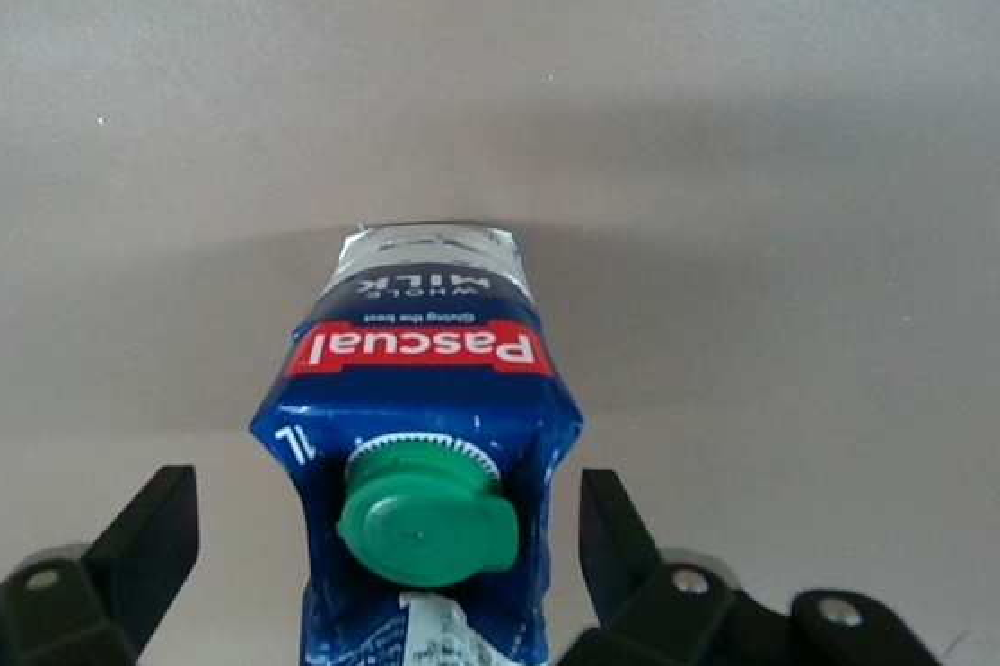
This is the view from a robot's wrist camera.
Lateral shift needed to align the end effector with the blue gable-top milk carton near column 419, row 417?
0.8 centimetres to the right
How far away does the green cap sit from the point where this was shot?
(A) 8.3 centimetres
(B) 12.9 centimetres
B
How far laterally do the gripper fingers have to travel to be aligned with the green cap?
1.0 centimetres to the right
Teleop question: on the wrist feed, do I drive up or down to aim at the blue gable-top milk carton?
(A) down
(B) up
B
